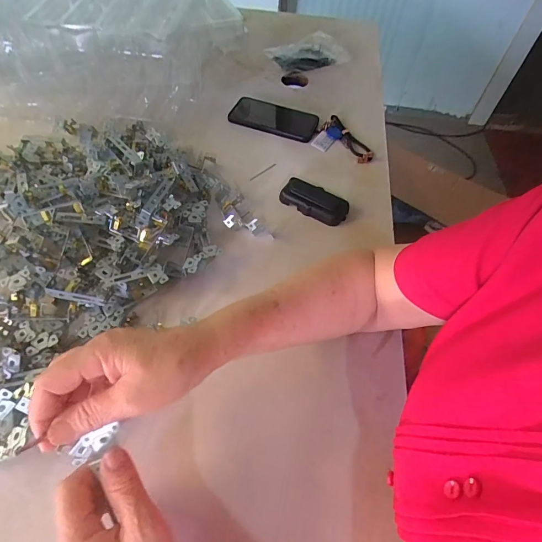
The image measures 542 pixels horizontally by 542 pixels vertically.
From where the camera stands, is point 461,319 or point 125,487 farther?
point 461,319

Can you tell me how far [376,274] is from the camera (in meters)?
0.384

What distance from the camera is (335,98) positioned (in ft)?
2.658

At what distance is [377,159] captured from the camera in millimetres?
653

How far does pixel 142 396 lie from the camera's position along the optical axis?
0.254 meters

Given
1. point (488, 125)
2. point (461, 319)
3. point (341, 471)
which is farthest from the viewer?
point (488, 125)

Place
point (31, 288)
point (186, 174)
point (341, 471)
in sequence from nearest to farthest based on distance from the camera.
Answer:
point (341, 471) < point (31, 288) < point (186, 174)

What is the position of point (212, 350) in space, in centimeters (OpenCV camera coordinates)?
(-4.7, 6.4, 28.3)

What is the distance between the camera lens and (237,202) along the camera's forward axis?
56.5 cm

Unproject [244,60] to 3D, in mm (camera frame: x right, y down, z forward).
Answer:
(-59, -478, 802)

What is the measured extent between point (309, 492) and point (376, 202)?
0.429 m

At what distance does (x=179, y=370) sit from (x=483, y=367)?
0.220 metres

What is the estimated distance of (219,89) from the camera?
73.3cm

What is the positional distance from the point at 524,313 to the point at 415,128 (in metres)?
2.406

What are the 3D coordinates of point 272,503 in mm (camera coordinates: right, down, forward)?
(1, 227, 346)

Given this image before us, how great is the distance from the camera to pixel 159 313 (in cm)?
45.3

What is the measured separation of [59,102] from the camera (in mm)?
614

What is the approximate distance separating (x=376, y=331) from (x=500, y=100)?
2.133 metres

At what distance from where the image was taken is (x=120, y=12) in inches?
24.20

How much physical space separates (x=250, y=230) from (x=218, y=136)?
26.7 cm

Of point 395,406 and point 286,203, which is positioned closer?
point 395,406

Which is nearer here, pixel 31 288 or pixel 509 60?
pixel 31 288

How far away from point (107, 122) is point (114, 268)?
12.80 inches
